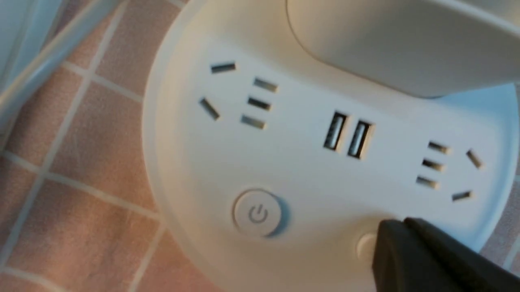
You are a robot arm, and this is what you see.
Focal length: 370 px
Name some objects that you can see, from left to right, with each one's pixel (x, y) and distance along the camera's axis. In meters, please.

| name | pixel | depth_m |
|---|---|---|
| white cable | [40, 69] | 0.129 |
| white round power strip | [272, 166] | 0.117 |
| white plastic adapter | [421, 48] | 0.085 |

